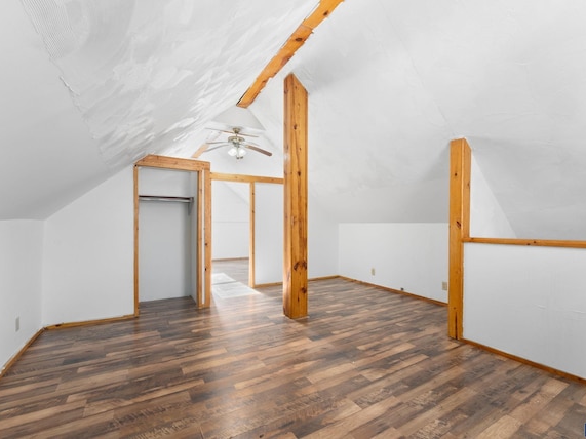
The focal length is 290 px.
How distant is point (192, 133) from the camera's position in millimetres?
3953

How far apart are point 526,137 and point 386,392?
2224 millimetres

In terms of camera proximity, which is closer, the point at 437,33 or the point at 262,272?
the point at 437,33

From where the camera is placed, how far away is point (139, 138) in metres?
2.25

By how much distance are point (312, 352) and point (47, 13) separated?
249 centimetres

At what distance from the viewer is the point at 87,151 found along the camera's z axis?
1735mm

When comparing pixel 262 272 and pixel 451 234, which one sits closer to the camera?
pixel 451 234

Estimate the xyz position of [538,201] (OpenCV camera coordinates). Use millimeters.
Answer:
(2368, -173, 2718)

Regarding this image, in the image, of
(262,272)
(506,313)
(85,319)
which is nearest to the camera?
(506,313)

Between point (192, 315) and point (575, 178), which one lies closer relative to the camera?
point (575, 178)

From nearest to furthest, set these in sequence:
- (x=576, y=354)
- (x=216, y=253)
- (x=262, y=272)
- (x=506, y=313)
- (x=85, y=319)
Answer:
(x=576, y=354) → (x=506, y=313) → (x=85, y=319) → (x=262, y=272) → (x=216, y=253)

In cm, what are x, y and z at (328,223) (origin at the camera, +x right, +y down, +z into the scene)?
(70, 7, 557)

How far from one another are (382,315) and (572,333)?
1691mm

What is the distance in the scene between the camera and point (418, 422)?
158 cm

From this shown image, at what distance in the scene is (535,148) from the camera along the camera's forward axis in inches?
90.2

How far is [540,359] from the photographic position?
2145mm

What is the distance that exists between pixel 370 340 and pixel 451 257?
1.09 meters

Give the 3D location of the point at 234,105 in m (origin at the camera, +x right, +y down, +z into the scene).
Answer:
(-0.91, -1.80, 4.58)

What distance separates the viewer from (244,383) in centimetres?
199

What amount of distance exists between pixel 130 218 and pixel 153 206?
749 mm

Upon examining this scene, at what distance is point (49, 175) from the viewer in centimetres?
170

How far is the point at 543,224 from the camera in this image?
9.57 ft

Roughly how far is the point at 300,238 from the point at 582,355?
2.52 metres
